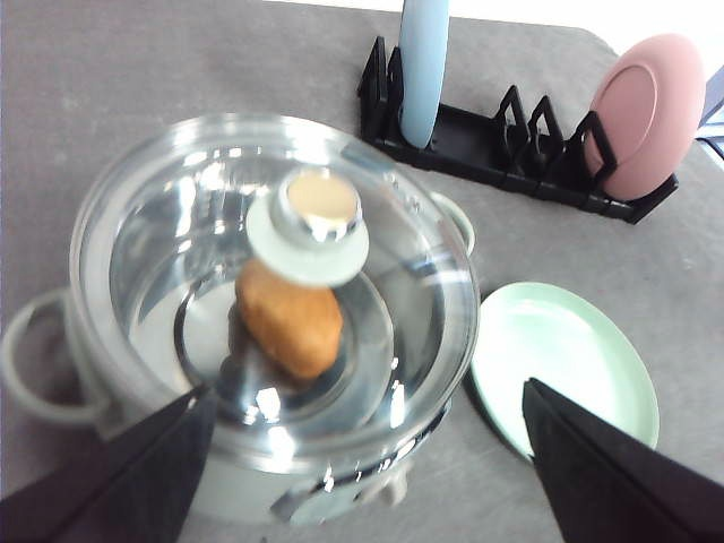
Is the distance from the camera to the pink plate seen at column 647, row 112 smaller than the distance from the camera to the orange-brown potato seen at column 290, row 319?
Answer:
no
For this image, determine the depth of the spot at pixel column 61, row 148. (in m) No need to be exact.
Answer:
0.47 meters
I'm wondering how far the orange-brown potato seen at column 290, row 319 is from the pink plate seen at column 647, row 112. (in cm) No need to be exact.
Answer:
50 centimeters
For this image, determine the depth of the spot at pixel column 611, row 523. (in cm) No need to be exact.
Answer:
9 centimeters
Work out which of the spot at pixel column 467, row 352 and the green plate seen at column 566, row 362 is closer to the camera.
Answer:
the spot at pixel column 467, row 352
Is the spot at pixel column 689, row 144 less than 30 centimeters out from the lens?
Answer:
no
